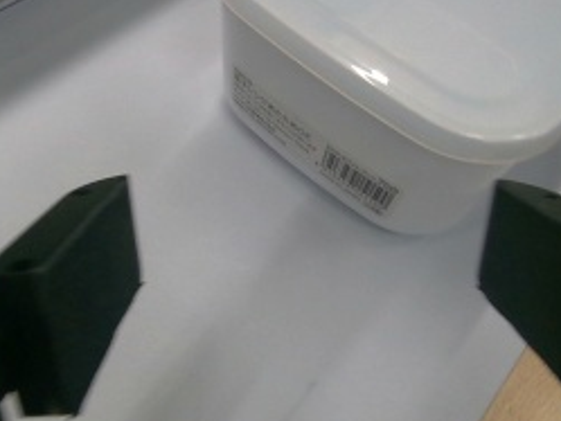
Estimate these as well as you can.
In this picture, how far from the camera is the point at x=285, y=379? The camera is separated from the point at x=285, y=379 by 147 millimeters.
Which of the point at x=449, y=289 and the point at x=514, y=68 is at the front, depth-wise? When the point at x=449, y=289 and the point at x=514, y=68 are compared by distance to the camera, the closer is the point at x=514, y=68.
Could you estimate how far the point at x=233, y=257 is from the camera? From where the picture was taken, the point at x=233, y=257 is about 164 millimeters away.
How far into the scene is the point at x=291, y=93, counting from the camera? From the lens, the point at x=291, y=93 is about 152 millimeters away.
What's the depth of the point at x=197, y=264 in this frame? In this image, the depth of the point at x=197, y=264 is roughly 162 millimeters.
At what distance from the camera does the point at x=275, y=289 appear? From the viewpoint of this photo, the point at x=275, y=289 is 161 millimeters away.
